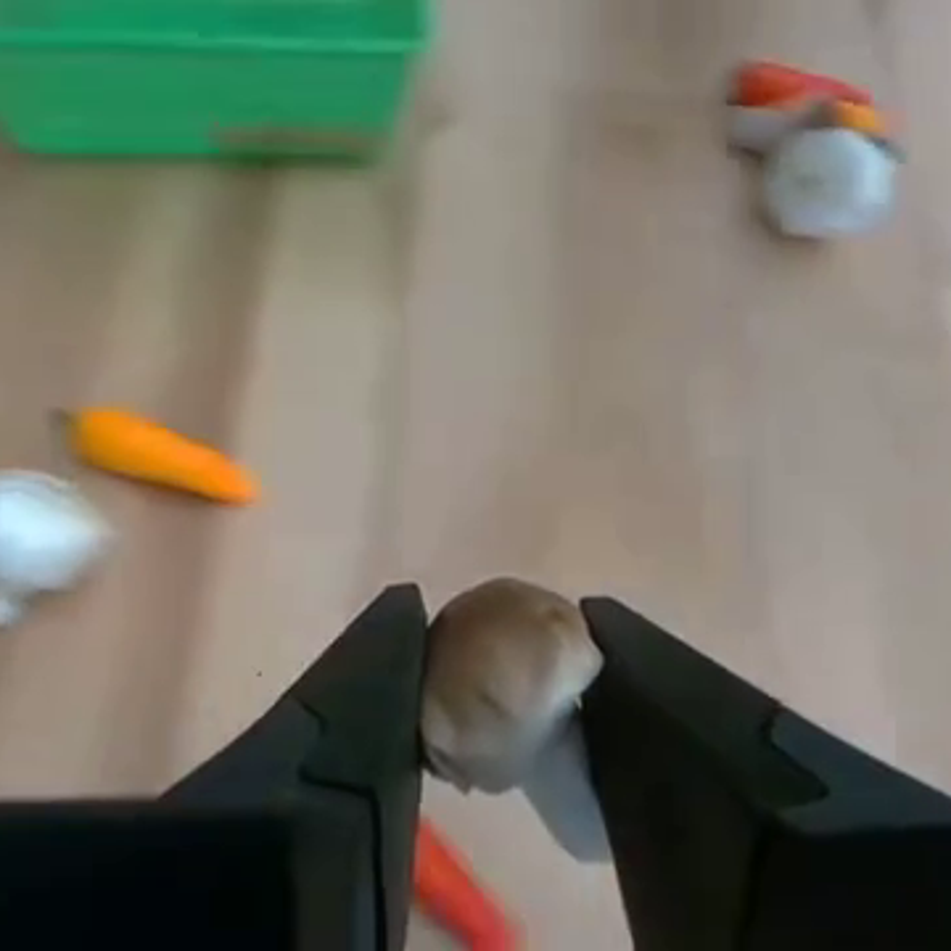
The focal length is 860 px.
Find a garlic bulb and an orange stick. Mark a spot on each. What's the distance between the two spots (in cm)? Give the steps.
Garlic bulb: at (833, 167), depth ≈ 28.4 cm
Orange stick: at (458, 902), depth ≈ 19.8 cm
Offset across the image ≈ 24.0 cm
Depth offset = 28.4 − 19.8 = 8.6 cm
Distance = √(offset across the image² + depth offset²) = √(24.0² + 8.6²) = 25.5 cm
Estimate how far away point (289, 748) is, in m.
0.065
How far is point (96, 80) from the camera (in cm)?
26.3
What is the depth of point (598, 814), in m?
0.094
